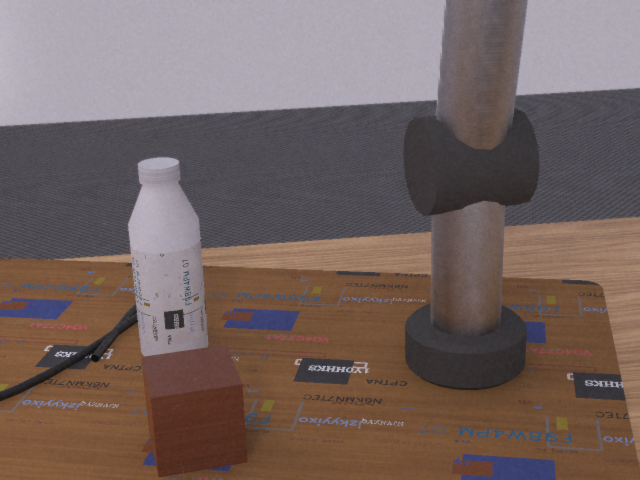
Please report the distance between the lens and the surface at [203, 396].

approx. 63.4 cm

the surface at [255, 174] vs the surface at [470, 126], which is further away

the surface at [255, 174]

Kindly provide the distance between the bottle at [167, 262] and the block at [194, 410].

approx. 15.6 cm

